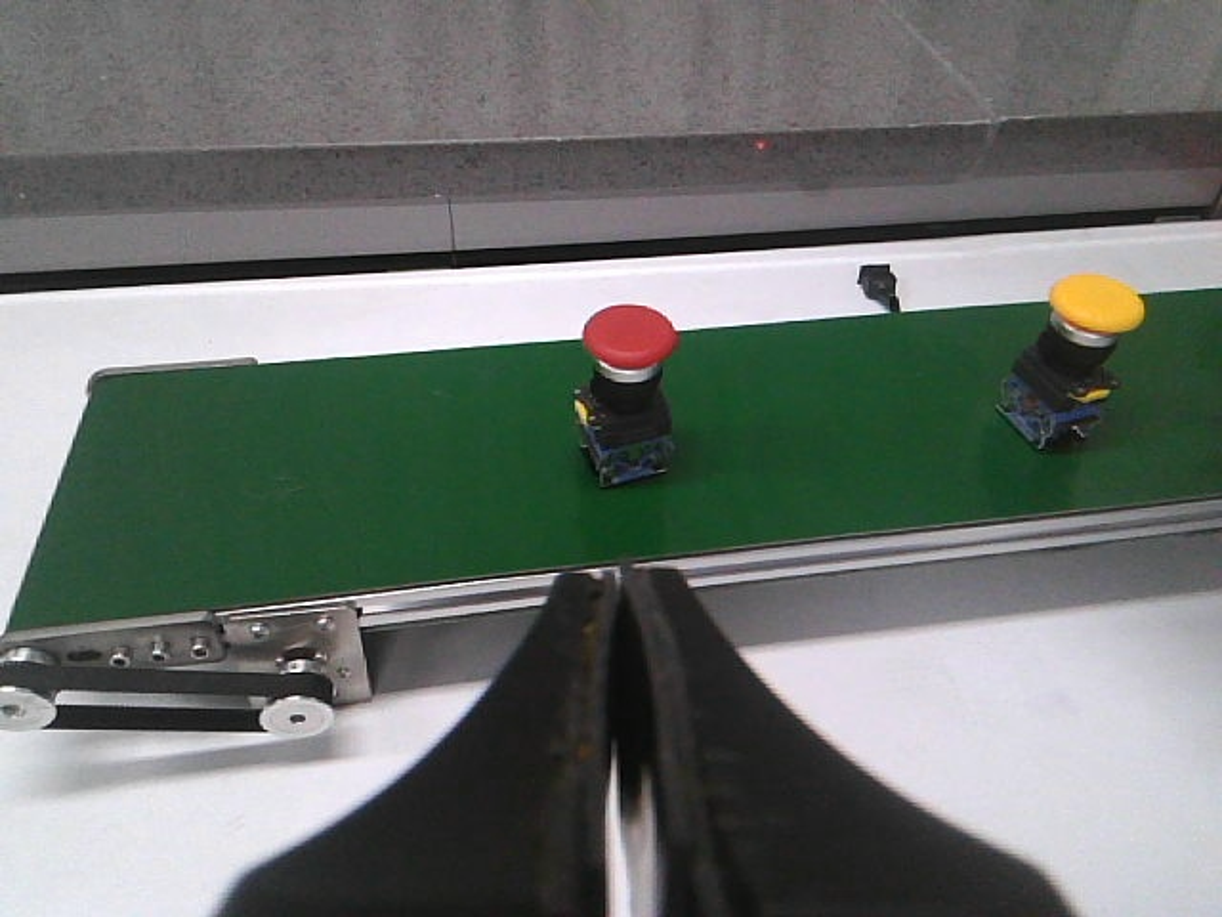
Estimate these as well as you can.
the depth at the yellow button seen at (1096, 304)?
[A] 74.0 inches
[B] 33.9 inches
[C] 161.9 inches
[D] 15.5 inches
[D] 15.5 inches

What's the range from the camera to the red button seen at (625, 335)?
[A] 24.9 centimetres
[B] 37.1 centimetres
[B] 37.1 centimetres

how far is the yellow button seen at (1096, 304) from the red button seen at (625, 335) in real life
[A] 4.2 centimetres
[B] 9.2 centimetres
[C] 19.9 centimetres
[C] 19.9 centimetres

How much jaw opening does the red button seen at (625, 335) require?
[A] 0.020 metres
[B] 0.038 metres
[B] 0.038 metres

